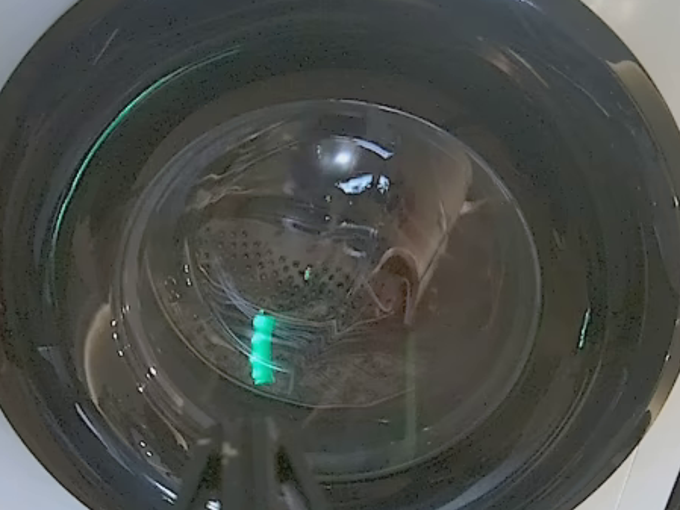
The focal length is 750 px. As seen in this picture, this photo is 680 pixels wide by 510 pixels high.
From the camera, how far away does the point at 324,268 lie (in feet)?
1.708

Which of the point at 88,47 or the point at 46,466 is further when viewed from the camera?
the point at 46,466

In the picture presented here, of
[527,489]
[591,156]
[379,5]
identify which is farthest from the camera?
[527,489]

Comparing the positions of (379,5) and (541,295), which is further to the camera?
(541,295)

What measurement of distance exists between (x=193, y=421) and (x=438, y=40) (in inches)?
12.59

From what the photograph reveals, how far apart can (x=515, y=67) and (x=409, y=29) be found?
60 millimetres

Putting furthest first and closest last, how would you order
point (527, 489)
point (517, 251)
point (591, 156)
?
point (527, 489)
point (517, 251)
point (591, 156)

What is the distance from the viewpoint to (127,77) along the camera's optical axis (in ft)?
1.404

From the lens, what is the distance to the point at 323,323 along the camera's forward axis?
539 mm

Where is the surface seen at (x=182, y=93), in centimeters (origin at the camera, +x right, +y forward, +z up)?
(-9.2, 44.2, 9.4)

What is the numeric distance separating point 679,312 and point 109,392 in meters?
0.386

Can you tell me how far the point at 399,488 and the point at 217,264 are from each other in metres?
0.224

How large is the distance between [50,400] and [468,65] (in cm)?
35.7

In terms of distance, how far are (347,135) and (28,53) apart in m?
0.190

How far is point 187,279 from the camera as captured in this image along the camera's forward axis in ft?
1.717

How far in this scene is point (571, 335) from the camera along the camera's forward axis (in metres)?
0.513

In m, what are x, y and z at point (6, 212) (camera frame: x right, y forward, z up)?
(-0.208, 0.454, 0.027)

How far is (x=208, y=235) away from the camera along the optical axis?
512 mm

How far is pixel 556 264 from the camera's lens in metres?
0.496

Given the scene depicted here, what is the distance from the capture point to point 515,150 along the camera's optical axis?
1.502 ft

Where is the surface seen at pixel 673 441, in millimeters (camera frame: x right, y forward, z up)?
(248, 567, -140)

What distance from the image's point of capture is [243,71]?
0.437 meters

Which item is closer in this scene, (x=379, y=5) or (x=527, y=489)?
(x=379, y=5)
